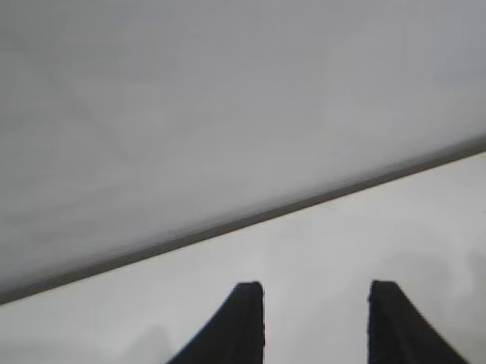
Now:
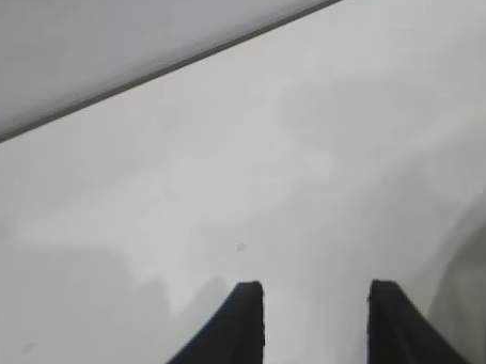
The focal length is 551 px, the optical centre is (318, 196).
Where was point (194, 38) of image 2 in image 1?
[261, 201]
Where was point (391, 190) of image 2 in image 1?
out of view
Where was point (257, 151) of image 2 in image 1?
[315, 337]
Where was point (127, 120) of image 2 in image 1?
[173, 285]
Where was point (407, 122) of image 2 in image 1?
[485, 318]
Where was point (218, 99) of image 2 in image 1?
[277, 271]
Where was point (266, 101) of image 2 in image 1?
[330, 278]
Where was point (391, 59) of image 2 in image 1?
[467, 243]
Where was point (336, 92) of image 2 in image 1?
[408, 275]
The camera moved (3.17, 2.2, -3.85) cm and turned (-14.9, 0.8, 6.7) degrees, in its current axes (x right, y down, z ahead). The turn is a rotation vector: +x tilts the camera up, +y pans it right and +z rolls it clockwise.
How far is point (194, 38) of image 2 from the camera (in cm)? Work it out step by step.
Same point in image 1: (261, 201)
Lens distortion: small
Without the rotation = (261, 201) rotated by (14.9, -0.8, -6.7) degrees = (244, 62)
Disparity in x = 244 − 194 = 50 px
Pixels from centre = 244 − 318 = -74 px
Depth = (focal length × move right − pixels from centre × move ahead) ÷ disparity = (551 × 3.17 − (-74) × (-3.85)) ÷ 50 = (1746.67 − 284.9) ÷ 50 = 1461.77 ÷ 50 = 29.2 cm
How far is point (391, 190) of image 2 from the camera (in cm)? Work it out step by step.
Same point in image 1: out of view, so can't triangulate
Depth by eye ≈ 32.2 cm
